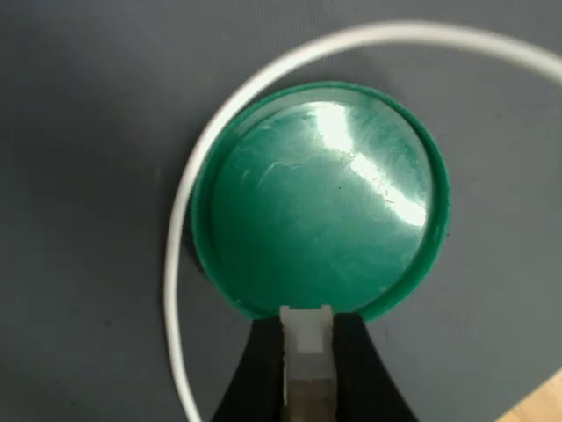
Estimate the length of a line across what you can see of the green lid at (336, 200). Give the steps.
Actual size ≈ 9.2 cm
Edge pixels: (191, 197), (450, 203)
Apparent size = √((450 - 191)² + (203 - 197)²) = 259 px
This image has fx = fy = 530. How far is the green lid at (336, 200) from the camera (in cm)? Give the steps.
Depth = focal length · actual size / apparent size = 530 · 9.2 / 259 = 18.8 cm
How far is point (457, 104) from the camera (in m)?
0.185
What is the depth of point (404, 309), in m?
0.205
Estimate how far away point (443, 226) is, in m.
0.194
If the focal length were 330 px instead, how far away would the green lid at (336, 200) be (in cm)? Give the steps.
Depth = focal length · actual size / apparent size = 330 · 9.2 / 259 = 11.7 cm
